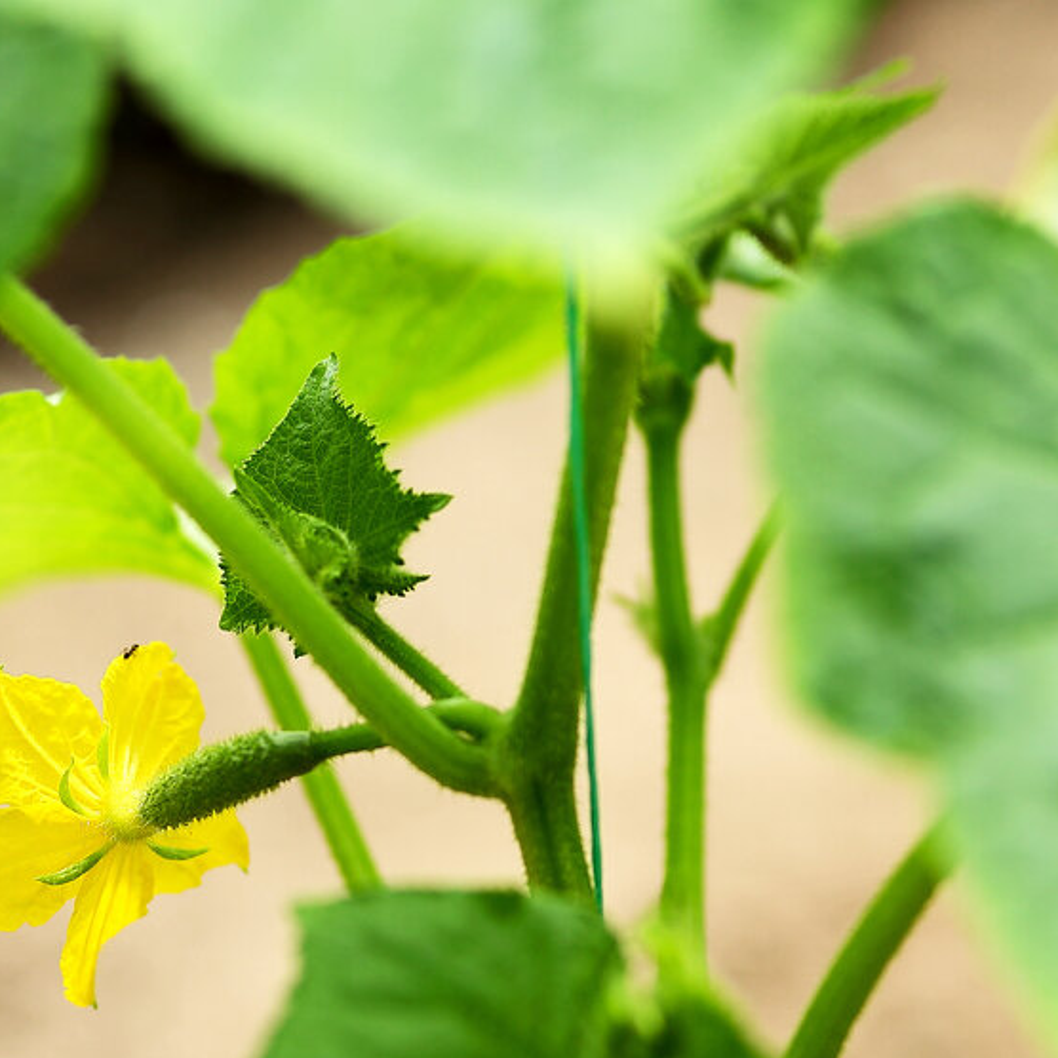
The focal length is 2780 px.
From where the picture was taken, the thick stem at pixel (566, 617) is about 331 mm away.
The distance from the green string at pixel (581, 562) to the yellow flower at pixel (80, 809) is 90 mm.
